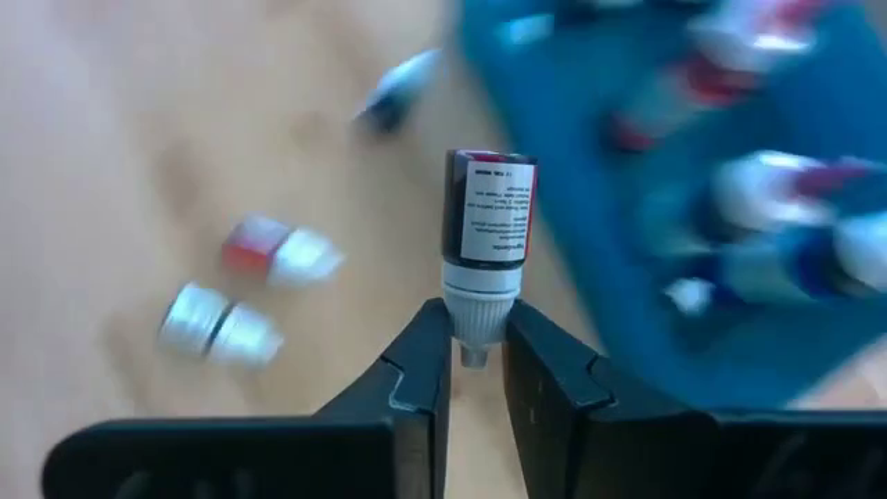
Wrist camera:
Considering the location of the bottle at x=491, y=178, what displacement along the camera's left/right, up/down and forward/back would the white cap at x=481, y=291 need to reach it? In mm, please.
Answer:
1 mm right; 22 mm up; 5 mm back.
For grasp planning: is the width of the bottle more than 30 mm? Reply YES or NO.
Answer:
NO.
